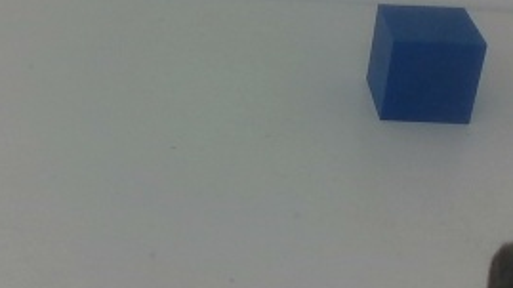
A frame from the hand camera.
> Measured side to side, is the blue cube at pixel x=428, y=61 larger than 12 cm?
no
> Tell me the distance from the viewpoint to the blue cube at pixel x=428, y=61. (in cm)
46.7 cm
